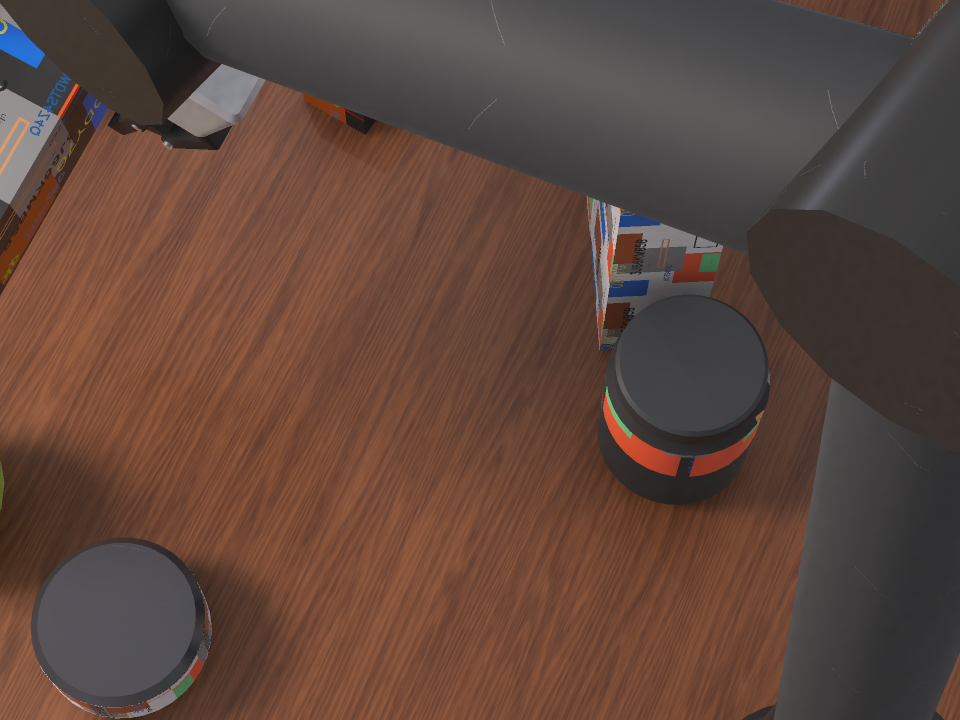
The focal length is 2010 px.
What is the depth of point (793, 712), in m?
0.745
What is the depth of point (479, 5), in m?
0.486
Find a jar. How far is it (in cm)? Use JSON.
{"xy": [682, 399], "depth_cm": 95.0}
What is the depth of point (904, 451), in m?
0.495
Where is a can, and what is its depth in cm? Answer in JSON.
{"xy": [121, 627], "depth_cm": 97.7}
